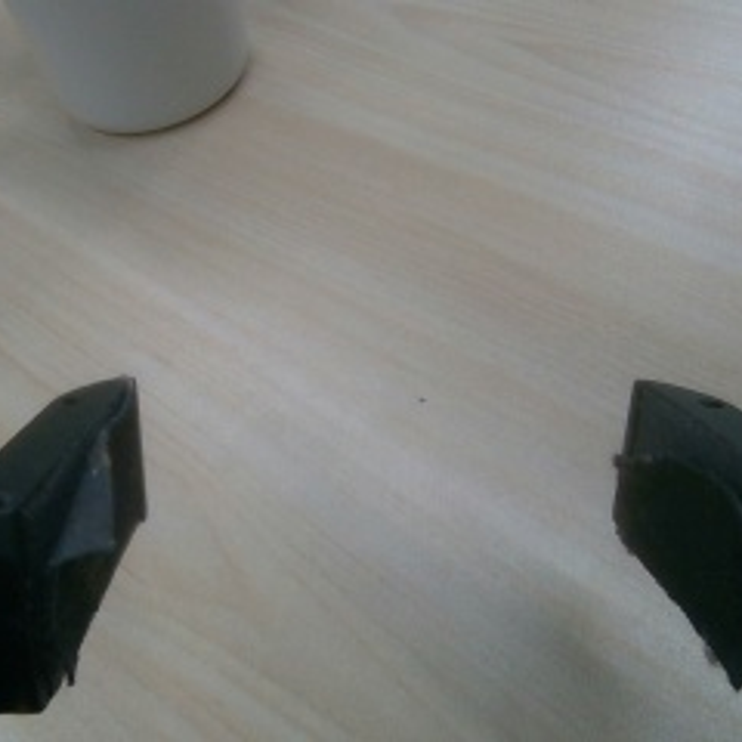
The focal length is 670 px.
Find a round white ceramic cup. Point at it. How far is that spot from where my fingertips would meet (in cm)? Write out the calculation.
Where the fingertips would meet: at (370, 409), depth ≈ 11.2 cm
Round white ceramic cup: at (131, 51), depth ≈ 20.7 cm
Forward = object depth - fingertip depth = 20.7 - 11.2 = 9.5 cm
Right of the fingertips ≈ -6.6 cm
Down from the fingertips ≈ -10.5 cm
Straight-line distance = √(forward² + right² + down²) = √(9.5² + (-6.6)² + (-10.5)²) = 15.6 cm
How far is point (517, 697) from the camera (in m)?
0.121
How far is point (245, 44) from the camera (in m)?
0.233
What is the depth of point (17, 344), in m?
0.186
